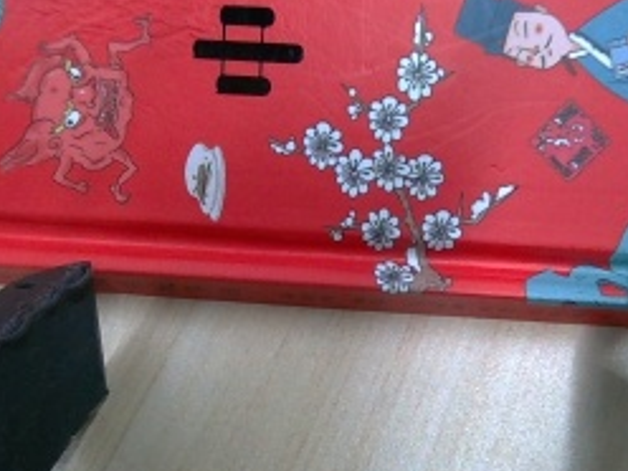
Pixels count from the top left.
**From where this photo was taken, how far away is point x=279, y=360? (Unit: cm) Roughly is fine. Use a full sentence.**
The distance between the lens and point x=279, y=360 is 10 cm.

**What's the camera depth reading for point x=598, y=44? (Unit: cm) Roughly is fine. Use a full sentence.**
Point x=598, y=44 sits 8 cm from the camera.

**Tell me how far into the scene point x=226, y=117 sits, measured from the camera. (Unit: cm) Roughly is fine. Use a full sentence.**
The distance from the camera to point x=226, y=117 comes out to 9 cm.

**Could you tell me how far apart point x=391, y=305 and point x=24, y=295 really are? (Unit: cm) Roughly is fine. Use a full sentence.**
The distance of point x=391, y=305 from point x=24, y=295 is about 5 cm.

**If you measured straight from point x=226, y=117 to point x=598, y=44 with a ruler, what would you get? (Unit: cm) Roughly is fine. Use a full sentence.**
A string stretched from point x=226, y=117 to point x=598, y=44 would measure 6 cm.

